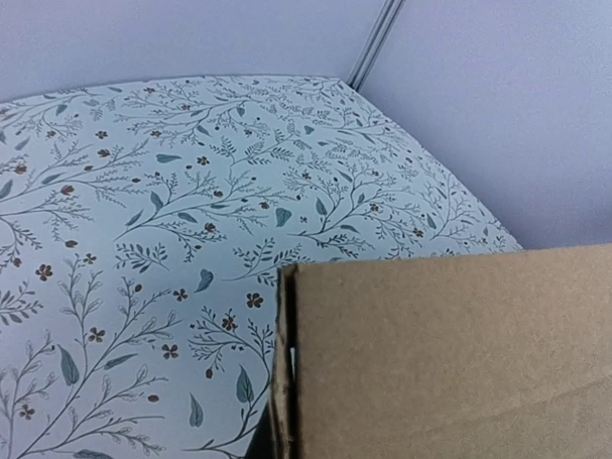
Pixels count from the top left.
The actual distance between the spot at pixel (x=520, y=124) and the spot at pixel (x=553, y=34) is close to 203 mm.
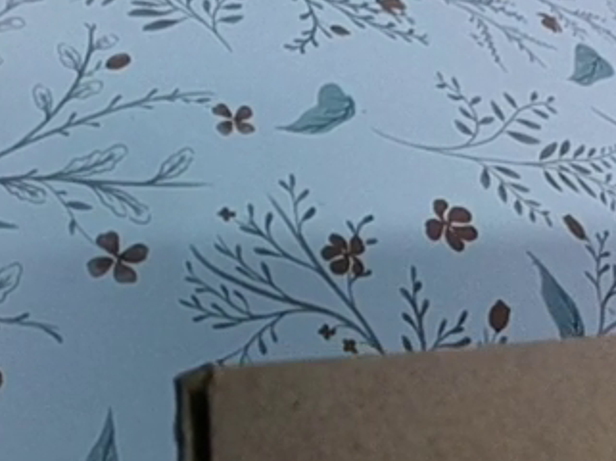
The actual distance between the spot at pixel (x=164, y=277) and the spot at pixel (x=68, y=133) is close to 49 mm.
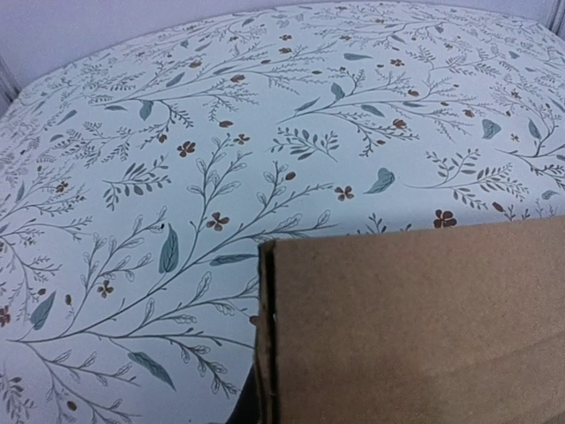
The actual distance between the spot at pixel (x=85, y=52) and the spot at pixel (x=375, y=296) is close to 600 mm.
